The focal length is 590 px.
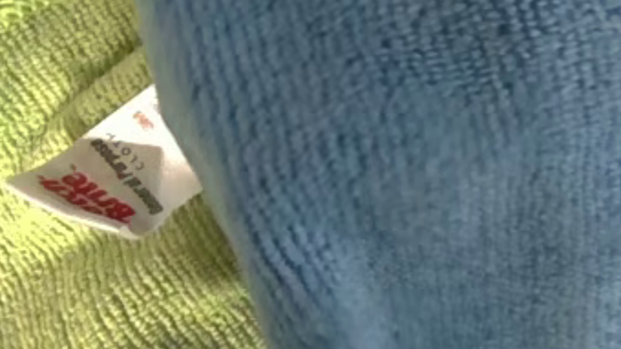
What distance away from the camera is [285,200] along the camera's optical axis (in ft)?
0.259

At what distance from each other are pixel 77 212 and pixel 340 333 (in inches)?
1.97

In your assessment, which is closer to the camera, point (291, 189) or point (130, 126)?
point (291, 189)

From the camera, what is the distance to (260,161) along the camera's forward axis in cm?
7.8

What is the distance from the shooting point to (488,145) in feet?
0.253

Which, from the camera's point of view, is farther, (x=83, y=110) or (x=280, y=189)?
(x=83, y=110)

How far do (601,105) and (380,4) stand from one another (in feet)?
0.107

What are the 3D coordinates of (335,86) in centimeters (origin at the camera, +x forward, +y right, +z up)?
(7.6, 0.3, 1.1)

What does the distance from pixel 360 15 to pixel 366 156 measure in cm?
1.8

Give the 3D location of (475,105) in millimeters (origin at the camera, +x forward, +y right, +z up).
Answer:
(76, 22, 9)

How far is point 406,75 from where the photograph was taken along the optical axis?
0.076m

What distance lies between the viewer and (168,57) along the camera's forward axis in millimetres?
78

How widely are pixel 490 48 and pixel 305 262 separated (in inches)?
1.45

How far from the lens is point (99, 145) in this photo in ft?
0.360

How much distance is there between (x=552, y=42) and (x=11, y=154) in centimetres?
9.7

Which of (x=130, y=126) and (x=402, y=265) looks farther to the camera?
(x=130, y=126)

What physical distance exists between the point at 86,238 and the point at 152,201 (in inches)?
0.78

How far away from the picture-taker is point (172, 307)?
11.0cm

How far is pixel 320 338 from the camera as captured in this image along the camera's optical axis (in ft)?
0.268

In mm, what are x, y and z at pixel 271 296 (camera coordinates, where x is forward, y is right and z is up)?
(81, -5, -17)

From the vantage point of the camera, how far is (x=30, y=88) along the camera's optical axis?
0.113 meters
